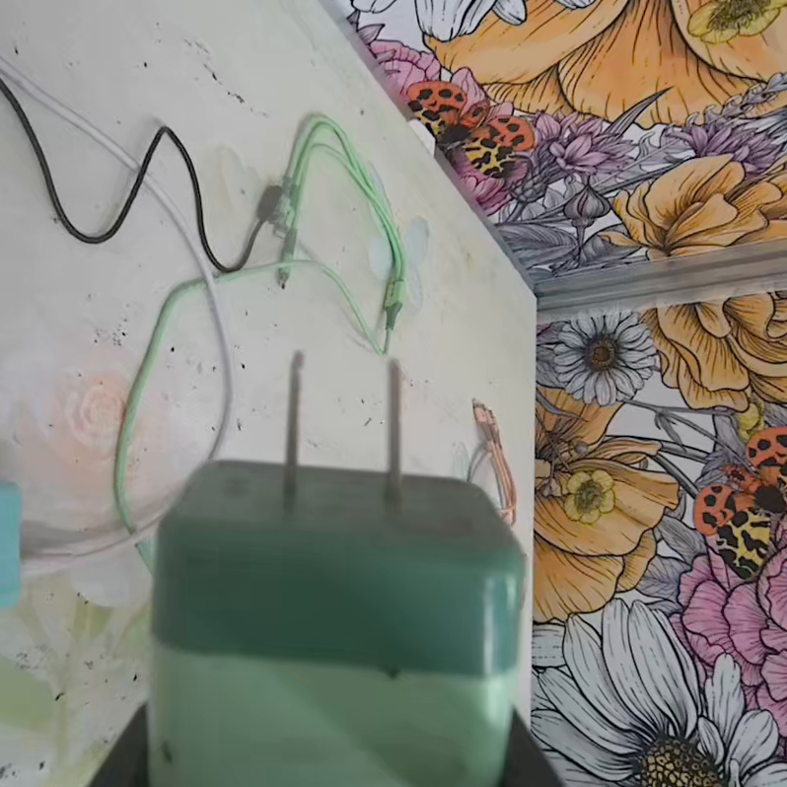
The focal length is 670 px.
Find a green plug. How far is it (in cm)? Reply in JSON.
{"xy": [326, 660], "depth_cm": 7.1}
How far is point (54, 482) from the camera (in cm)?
27.0
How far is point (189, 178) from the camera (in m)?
0.35
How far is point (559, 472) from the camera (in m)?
0.81
